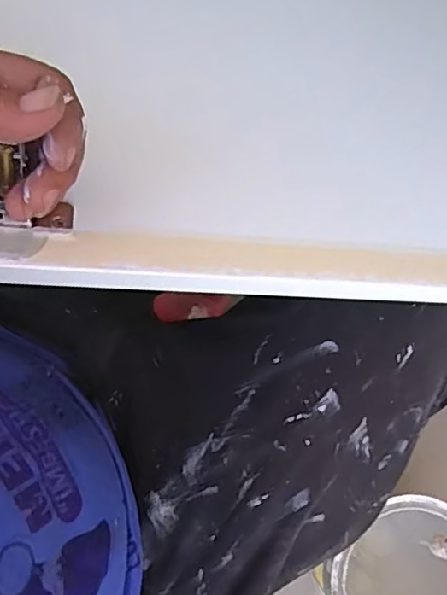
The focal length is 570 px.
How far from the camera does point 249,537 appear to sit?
367mm

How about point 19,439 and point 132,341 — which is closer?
point 19,439

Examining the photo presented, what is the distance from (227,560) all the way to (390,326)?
18.8 centimetres

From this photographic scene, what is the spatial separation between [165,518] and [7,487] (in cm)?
12.8

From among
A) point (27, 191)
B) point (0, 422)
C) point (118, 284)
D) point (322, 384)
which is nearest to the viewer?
point (27, 191)

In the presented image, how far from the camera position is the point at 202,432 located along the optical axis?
388mm

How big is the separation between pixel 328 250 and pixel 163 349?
14.0 cm

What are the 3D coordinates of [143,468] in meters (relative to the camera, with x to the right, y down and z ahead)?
(-0.053, 0.115, 0.383)

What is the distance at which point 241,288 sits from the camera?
0.347m

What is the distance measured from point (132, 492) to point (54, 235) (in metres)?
0.168

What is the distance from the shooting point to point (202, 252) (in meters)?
0.335

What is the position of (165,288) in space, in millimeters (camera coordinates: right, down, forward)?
(-34, -5, 343)

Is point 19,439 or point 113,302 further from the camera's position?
point 113,302

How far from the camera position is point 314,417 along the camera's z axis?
37.1cm

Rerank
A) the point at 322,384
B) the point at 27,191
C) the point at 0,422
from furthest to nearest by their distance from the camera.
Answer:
the point at 322,384
the point at 0,422
the point at 27,191

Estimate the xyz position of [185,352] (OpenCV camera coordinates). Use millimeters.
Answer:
(-26, 40, 409)

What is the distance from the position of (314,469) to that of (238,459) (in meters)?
0.051

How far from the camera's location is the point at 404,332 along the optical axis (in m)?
0.385

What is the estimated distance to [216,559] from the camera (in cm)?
36.4

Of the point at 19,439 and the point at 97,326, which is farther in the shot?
the point at 97,326

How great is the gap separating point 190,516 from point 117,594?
0.067m

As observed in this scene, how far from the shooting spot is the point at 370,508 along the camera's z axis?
0.396m

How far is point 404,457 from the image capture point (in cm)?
39.6
